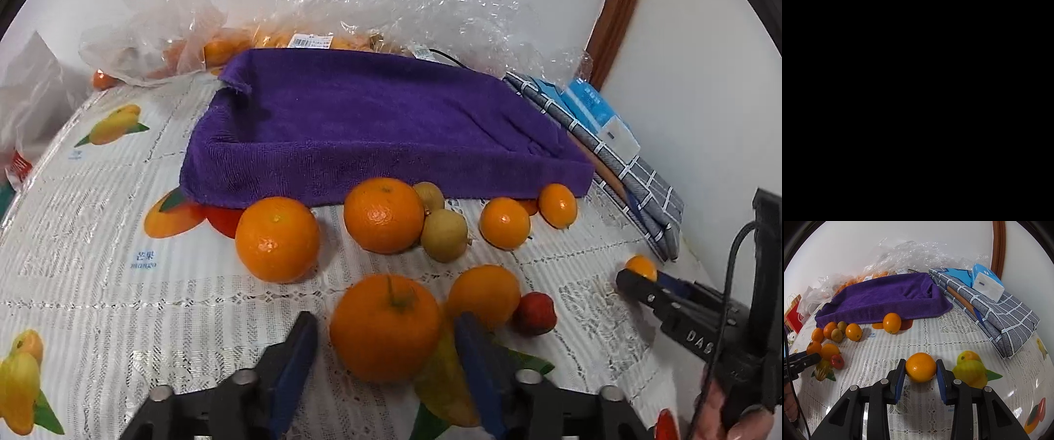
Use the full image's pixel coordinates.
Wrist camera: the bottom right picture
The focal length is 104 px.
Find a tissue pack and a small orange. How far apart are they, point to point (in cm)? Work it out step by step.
Tissue pack: pixel (987, 281), depth ≈ 19.8 cm
Small orange: pixel (920, 367), depth ≈ 9.8 cm
Difference across the image ≈ 23.9 cm
Depth difference = 19.8 - 9.8 = 10.0 cm
Total distance = √(difference across the image² + depth difference²) = √(23.9² + 10.0²) = 25.9 cm
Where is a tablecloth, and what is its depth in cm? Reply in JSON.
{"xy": [916, 406], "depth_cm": 9.5}
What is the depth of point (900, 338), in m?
0.17
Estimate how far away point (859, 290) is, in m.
0.31
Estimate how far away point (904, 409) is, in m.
0.09
